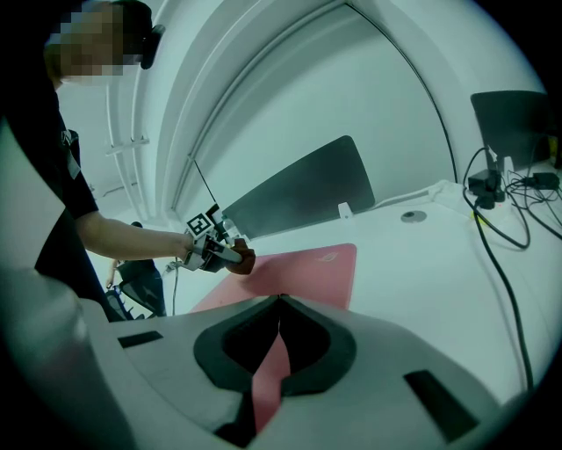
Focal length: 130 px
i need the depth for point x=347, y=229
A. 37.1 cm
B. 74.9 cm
A
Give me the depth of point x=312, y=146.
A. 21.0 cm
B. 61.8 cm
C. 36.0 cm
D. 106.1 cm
B
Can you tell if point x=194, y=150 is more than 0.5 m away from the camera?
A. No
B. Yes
B
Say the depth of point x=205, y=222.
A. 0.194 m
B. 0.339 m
B
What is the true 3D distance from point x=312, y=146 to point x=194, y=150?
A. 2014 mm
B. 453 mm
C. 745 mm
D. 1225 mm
D
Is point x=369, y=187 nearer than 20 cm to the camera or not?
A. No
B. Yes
A
